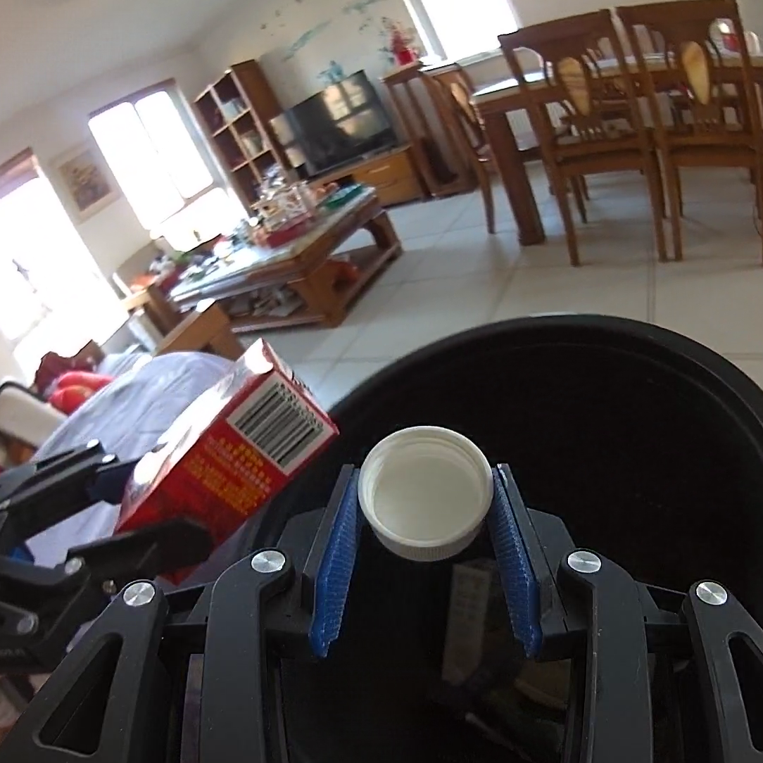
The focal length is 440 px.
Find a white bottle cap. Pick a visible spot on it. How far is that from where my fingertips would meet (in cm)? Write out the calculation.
Where the fingertips would meet: pixel (423, 499), depth ≈ 12.9 cm
White bottle cap: pixel (425, 500), depth ≈ 11.4 cm
Forward = object depth − fingertip depth = 11.4 − 12.9 = -1.5 cm
Right of the fingertips ≈ 0.0 cm
Down from the fingertips ≈ -0.4 cm
Total distance = √(forward² + right² + down²) = √((-1.5)² + 0.0² + (-0.4)²) = 1.6 cm
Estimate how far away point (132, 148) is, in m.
3.12
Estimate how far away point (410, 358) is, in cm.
28.5
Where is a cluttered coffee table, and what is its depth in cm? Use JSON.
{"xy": [291, 259], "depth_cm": 190.7}
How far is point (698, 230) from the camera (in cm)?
156.4
